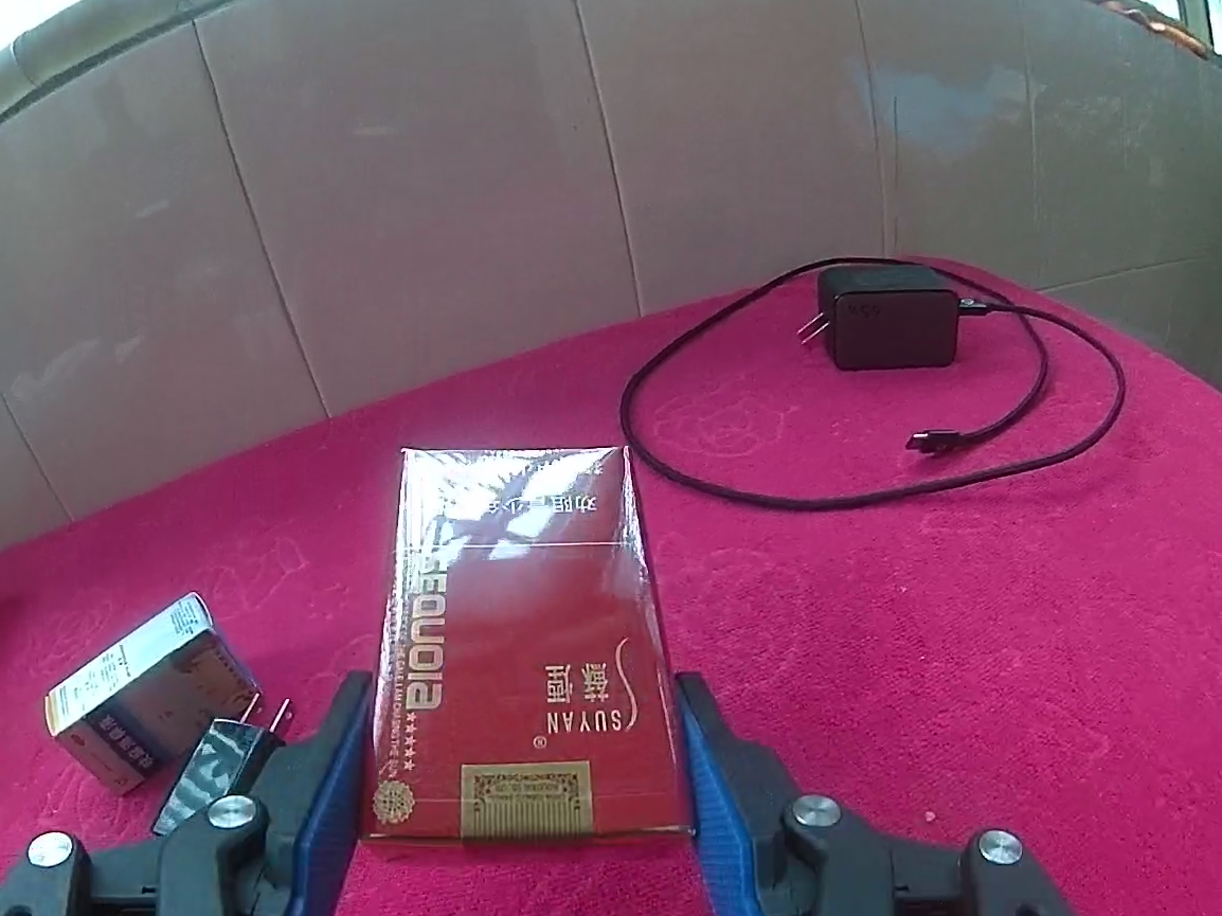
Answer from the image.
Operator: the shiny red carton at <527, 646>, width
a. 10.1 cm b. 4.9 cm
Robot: b.
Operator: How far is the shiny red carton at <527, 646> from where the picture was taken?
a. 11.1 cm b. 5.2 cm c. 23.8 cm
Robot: a.
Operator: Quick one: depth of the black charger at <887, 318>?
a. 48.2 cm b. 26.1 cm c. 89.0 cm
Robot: b.
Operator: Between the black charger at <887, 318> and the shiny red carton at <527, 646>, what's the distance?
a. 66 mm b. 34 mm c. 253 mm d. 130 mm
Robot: c.
